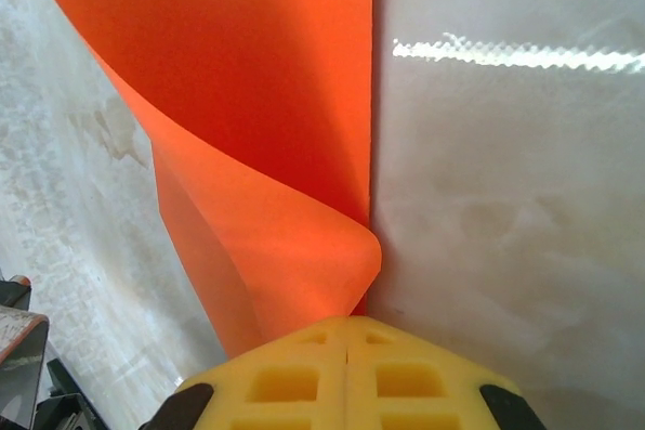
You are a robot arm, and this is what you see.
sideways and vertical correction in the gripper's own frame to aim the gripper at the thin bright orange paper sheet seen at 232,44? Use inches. left by 1.0 in, then up by 2.3 in
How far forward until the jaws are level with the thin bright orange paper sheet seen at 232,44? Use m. 0.026 m
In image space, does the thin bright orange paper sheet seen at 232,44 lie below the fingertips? no
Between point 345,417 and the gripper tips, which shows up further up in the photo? the gripper tips
